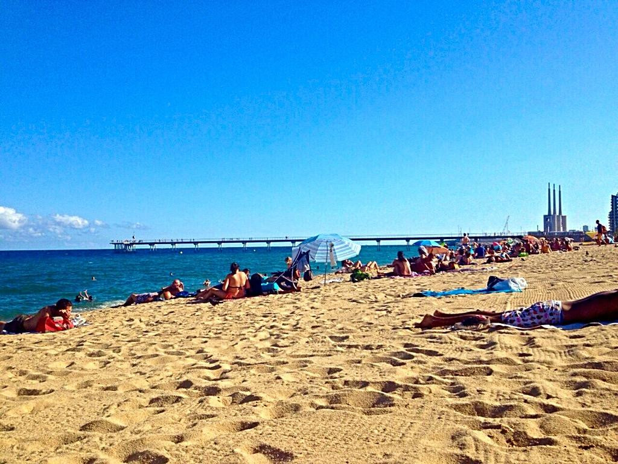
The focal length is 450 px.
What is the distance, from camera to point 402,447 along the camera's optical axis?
2129 mm

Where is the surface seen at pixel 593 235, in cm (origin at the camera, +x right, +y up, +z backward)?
(2063, -24, -3269)

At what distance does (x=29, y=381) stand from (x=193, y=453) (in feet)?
8.64

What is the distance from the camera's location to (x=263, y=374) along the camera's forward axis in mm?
3650

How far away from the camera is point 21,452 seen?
2516 millimetres

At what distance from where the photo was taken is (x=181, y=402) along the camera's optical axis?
3139 millimetres

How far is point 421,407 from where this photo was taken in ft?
8.59

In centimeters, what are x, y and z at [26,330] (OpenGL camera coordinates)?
(-472, -164, -752)

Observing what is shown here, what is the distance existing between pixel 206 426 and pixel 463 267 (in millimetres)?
15072

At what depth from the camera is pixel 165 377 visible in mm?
3799

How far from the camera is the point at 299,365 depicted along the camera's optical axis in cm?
382

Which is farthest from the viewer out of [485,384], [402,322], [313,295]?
[313,295]

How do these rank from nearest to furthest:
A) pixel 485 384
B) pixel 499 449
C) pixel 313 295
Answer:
pixel 499 449
pixel 485 384
pixel 313 295

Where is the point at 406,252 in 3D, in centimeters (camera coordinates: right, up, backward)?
(1722, -357, -7969)

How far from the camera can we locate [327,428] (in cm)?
245

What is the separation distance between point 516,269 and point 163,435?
13.3m

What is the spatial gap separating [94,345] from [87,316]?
474cm

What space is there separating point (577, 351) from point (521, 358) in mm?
422

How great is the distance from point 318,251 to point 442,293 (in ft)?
18.8

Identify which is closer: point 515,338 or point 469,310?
point 515,338

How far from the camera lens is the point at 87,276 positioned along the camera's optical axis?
27000 mm

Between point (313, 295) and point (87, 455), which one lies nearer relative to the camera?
point (87, 455)
